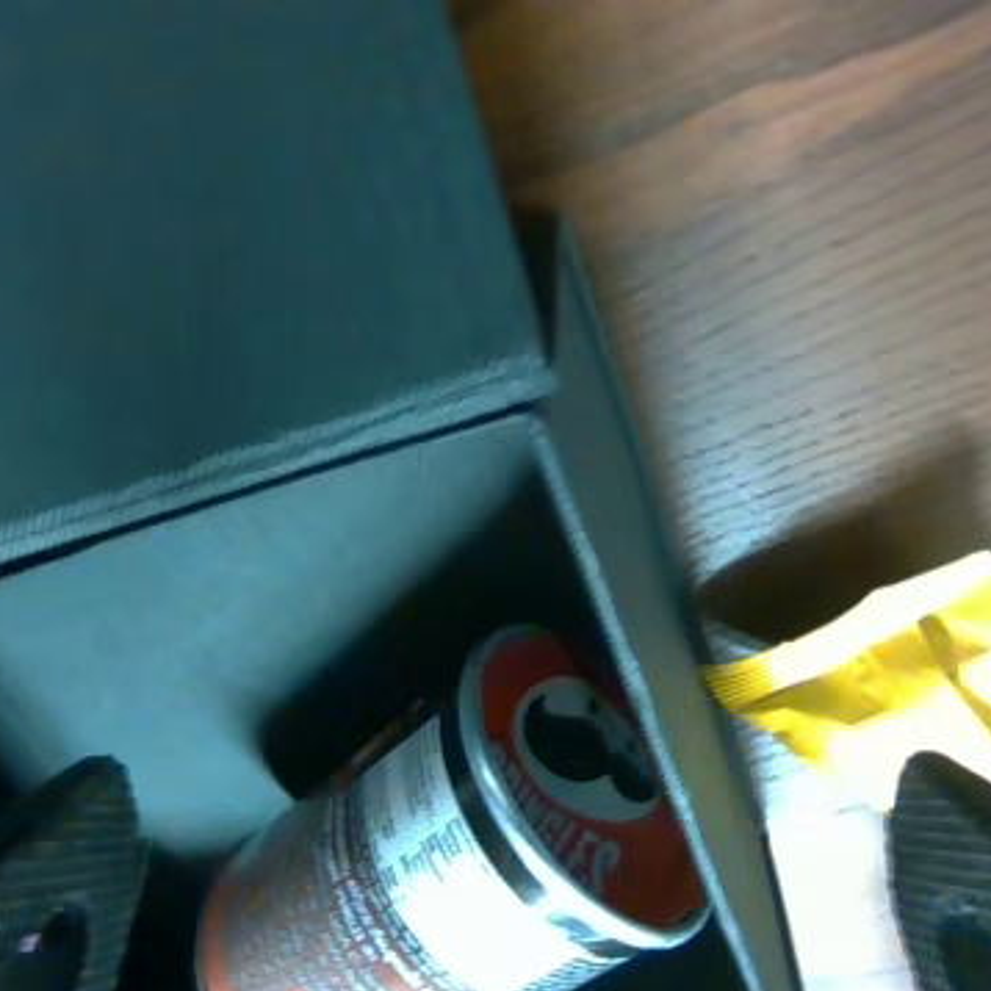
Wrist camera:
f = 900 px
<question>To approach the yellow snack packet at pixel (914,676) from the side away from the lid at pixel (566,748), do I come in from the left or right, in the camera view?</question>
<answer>right</answer>
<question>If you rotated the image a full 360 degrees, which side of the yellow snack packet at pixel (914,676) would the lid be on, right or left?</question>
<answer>left</answer>
